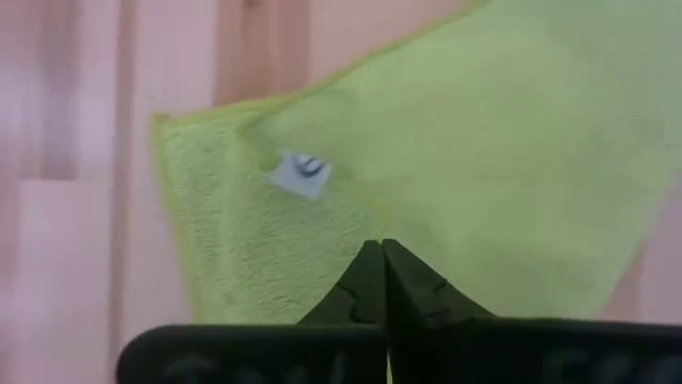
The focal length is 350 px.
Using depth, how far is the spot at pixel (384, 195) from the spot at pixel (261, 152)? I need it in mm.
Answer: 54 mm
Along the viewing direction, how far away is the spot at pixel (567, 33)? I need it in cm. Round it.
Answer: 13 cm
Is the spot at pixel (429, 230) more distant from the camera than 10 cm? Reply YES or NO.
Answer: YES
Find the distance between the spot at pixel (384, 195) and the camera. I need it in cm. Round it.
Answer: 14 cm
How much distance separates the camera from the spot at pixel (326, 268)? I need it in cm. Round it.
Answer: 14 cm
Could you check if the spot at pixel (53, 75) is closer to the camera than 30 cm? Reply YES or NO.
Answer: YES
